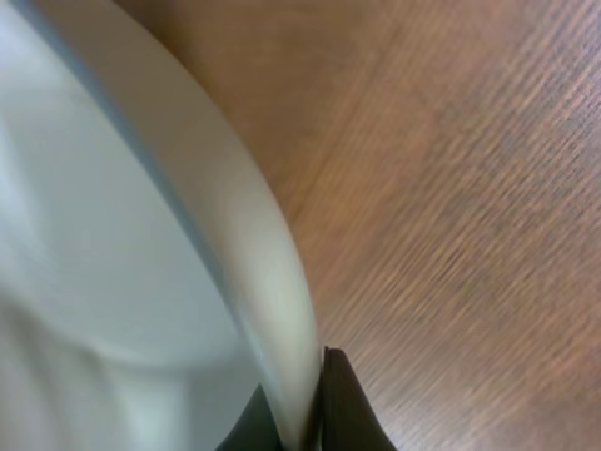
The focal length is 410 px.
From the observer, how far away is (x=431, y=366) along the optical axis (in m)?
0.157

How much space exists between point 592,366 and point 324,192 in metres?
0.111

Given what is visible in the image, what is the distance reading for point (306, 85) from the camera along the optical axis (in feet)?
0.430

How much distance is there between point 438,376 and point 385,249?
0.187 ft

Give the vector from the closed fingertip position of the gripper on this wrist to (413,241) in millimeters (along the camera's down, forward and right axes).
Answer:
(-29, 46, 40)

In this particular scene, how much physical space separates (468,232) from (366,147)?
0.044m

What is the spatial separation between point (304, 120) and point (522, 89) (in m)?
0.065

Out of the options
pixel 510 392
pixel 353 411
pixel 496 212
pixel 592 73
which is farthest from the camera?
pixel 510 392

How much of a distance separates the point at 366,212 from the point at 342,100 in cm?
3.8

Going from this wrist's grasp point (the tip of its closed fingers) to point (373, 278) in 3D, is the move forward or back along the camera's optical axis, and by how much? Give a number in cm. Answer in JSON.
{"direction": "forward", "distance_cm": 5.5}

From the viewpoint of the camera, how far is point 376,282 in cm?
15.1

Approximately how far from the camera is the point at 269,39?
12.9 centimetres

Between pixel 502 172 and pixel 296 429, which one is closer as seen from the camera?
pixel 296 429

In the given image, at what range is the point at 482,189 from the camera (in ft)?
0.421

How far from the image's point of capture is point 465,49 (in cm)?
11.5

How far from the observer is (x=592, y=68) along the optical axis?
0.109m

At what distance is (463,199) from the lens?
131 mm

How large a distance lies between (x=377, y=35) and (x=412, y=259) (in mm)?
74

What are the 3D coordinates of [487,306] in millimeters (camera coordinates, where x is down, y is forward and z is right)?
(28, 142, 66)

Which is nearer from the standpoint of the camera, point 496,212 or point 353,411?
point 353,411

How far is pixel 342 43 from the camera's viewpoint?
123 millimetres

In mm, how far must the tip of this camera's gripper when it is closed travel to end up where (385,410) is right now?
95

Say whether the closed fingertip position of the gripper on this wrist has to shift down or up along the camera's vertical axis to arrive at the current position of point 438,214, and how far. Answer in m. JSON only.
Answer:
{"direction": "up", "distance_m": 0.038}

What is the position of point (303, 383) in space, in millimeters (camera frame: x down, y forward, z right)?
(28, 72, 1)

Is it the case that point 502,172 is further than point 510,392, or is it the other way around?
point 510,392

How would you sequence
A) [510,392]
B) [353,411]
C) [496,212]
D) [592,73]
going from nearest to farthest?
[353,411] < [592,73] < [496,212] < [510,392]

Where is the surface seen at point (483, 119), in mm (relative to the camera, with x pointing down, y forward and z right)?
(-32, 121, 55)
